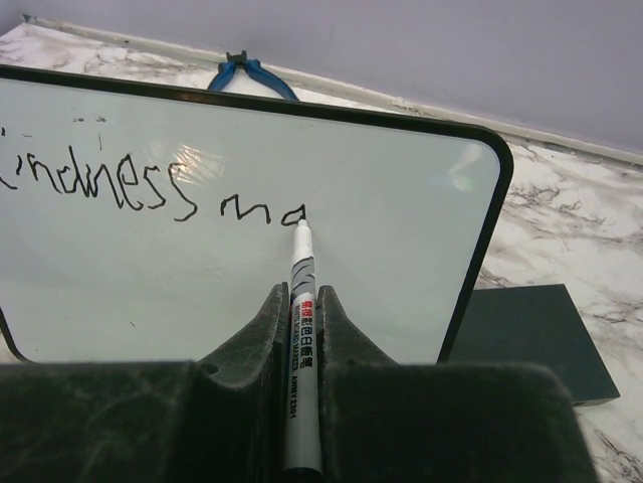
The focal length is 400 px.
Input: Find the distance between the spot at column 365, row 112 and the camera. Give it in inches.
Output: about 7 in
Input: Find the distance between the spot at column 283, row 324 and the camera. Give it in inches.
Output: about 4 in
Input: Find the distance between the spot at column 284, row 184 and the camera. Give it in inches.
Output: about 8 in
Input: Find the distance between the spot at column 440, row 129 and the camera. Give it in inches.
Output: about 7 in
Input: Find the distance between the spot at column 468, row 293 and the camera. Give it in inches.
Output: about 8 in
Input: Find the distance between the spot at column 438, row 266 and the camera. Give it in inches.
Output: about 8 in
